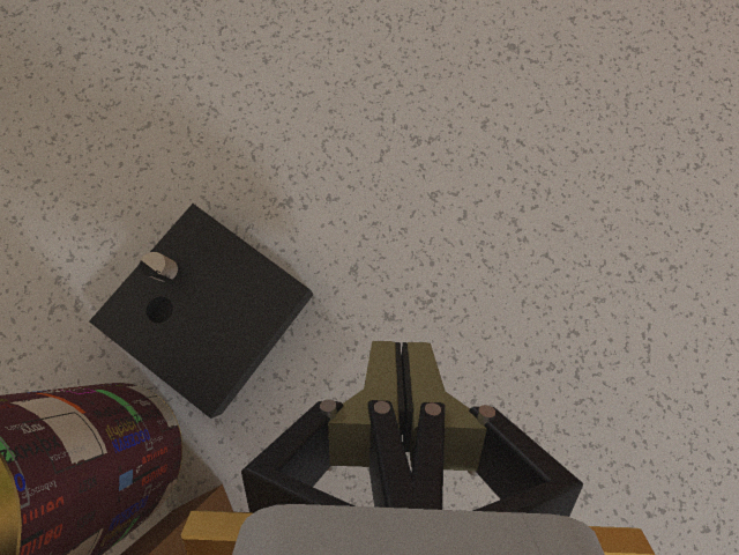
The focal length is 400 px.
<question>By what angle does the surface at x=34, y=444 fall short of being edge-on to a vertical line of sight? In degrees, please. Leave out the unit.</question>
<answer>0</answer>
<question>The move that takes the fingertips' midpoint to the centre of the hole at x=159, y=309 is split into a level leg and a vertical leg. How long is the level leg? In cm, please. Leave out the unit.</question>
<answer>12</answer>
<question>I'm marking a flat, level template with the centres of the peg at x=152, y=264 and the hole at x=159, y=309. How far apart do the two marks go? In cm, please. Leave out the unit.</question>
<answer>2</answer>
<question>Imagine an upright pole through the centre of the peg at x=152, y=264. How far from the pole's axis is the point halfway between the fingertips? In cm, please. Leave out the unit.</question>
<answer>13</answer>
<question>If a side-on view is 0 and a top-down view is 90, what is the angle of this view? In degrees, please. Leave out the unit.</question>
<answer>79</answer>
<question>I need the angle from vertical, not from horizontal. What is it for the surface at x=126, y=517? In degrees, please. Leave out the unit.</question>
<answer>0</answer>
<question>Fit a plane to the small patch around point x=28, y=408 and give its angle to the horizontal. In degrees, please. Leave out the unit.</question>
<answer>90</answer>
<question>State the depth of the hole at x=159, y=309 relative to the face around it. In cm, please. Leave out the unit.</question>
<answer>1</answer>
